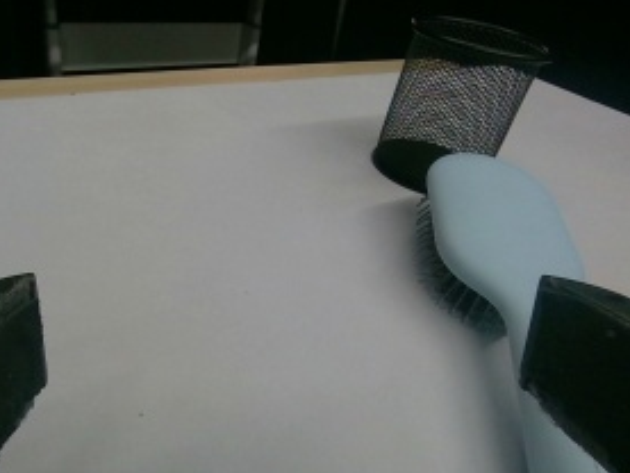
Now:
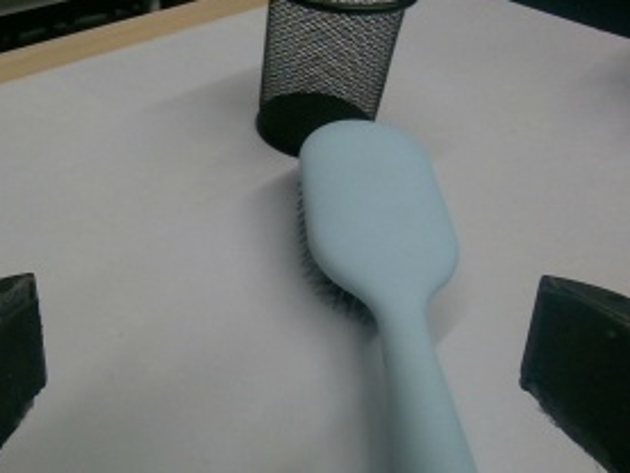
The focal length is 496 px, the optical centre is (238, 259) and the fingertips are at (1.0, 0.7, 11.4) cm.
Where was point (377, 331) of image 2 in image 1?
[503, 332]
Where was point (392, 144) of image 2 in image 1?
[517, 178]
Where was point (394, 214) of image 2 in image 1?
[523, 232]
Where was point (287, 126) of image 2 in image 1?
[405, 161]
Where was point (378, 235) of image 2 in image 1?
[508, 245]
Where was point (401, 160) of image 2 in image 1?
[526, 192]
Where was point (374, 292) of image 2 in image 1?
[502, 292]
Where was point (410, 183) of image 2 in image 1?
[536, 211]
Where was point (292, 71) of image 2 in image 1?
[414, 121]
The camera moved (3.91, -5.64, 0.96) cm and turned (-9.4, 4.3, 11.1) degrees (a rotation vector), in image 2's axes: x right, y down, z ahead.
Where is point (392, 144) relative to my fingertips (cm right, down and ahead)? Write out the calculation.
Match in image 1: (517, 178)
Lens distortion: small
With the camera's turn undone = (517, 178) rotated by (9.4, -4.3, -11.1) degrees = (454, 46)
Shift in y = 46 - 144 = -98 px
Pixels from centre = 46 - 259 = -213 px
Depth = (focal length · move down - pixels from centre · move ahead) / shift = (496 · (-5.64) - (-213) · 0.96) / (-98) = (-2797.44 - (-204.48)) / (-98) = -2592.96 / (-98) = 26.5 cm
Right of the camera = (x - centre x) · depth / focal length = (392 - 238) · 26.5 / 496 = 8.2 cm
Down from the camera = (y - centre y) · depth / focal length = (144 - 259) · 26.5 / 496 = -6.1 cm
Offset = (right, down, depth) - fingertips = (8.2, -6.1, 26.5) - (1.0, 0.7, 11.4) = (7.2, -6.8, 15.1) cm
Between the fingers? no
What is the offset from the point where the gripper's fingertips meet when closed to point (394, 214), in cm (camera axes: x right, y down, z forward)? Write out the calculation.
Match in image 1: (523, 232)
Lens distortion: small
With the camera's turn undone = (523, 232) rotated by (9.4, -4.3, -11.1) degrees = (465, 101)
Shift in y = 101 - 214 = -113 px
Pixels from centre = 101 - 259 = -158 px
Depth = (focal length · move down - pixels from centre · move ahead) / shift = (496 · (-5.64) - (-158) · 0.96) / (-113) = (-2797.44 - (-151.68)) / (-113) = -2645.76 / (-113) = 23.4 cm
Right of the camera = (x - centre x) · depth / focal length = (394 - 238) · 23.4 / 496 = 7.4 cm
Down from the camera = (y - centre y) · depth / focal length = (214 - 259) · 23.4 / 496 = -2.1 cm
Offset = (right, down, depth) - fingertips = (7.4, -2.1, 23.4) - (1.0, 0.7, 11.4) = (6.4, -2.8, 12.0) cm
Between the fingers? no
